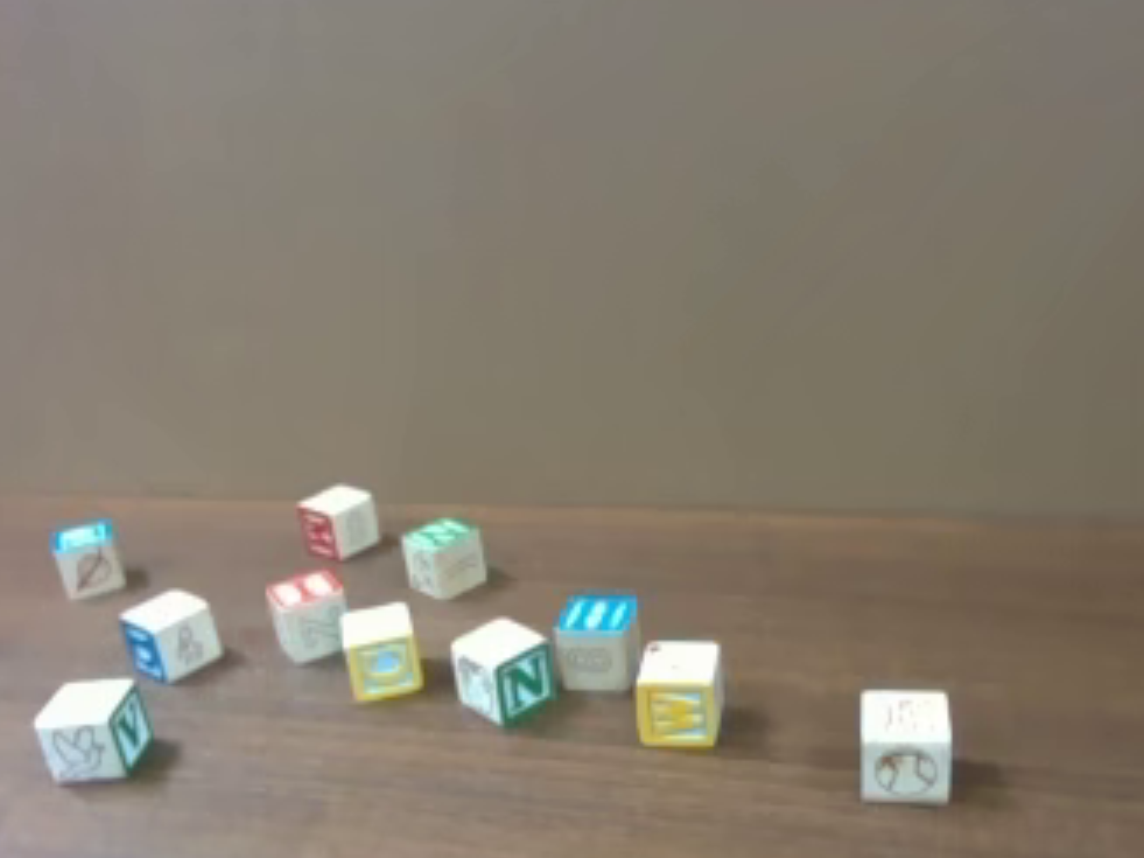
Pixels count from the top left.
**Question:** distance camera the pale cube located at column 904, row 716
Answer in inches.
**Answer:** Looks like 15.7 in.

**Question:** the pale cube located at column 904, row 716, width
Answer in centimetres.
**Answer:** roughly 3.0 cm

